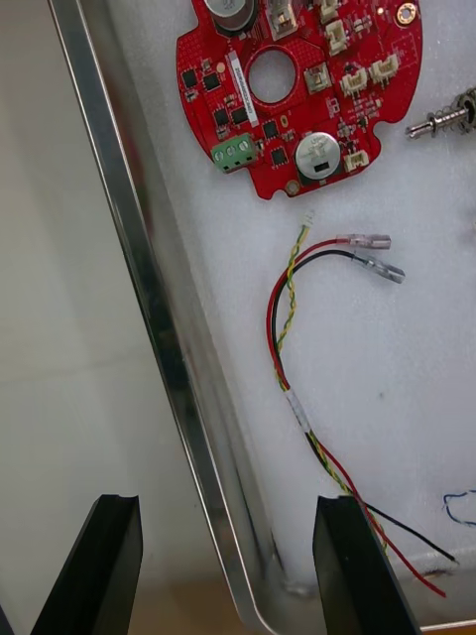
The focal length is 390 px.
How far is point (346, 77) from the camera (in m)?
0.140
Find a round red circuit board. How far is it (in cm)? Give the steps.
Position in the image: (297, 88)
Edge pixels: (180, 99), (412, 99)
Apparent size = 412 - 180 = 232 px
Physical size ≈ 8.8 cm
Depth = focal length * physical size / apparent size = 390 * 8.8 / 232 = 14.8 cm
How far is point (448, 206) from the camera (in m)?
0.164
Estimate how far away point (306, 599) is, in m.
0.207
